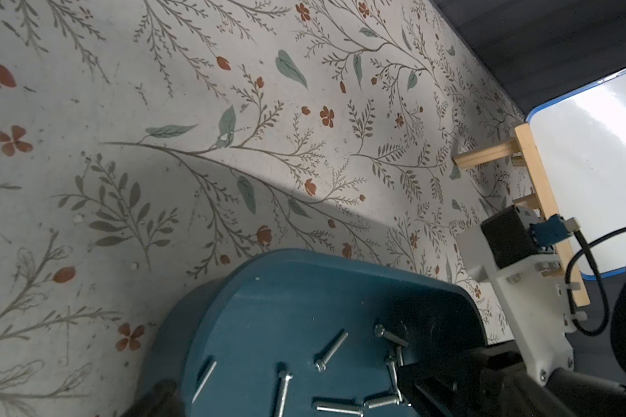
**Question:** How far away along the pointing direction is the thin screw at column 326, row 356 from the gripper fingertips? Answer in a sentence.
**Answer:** In the pointing direction, the distance still to close between the jaws and the thin screw at column 326, row 356 is 11 centimeters.

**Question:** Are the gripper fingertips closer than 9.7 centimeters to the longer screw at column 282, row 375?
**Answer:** No

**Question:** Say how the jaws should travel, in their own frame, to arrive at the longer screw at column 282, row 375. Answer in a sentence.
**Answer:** The TCP reaches the longer screw at column 282, row 375 after a tool-frame translation of 3 centimeters left, 10 centimeters down and 8 centimeters forward.

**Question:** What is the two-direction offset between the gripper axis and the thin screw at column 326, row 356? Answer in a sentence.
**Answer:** In the end effector's frame, pointing the fingers straight at the thin screw at column 326, row 356 calls for a shift of 1 centimeter left and 11 centimeters down.

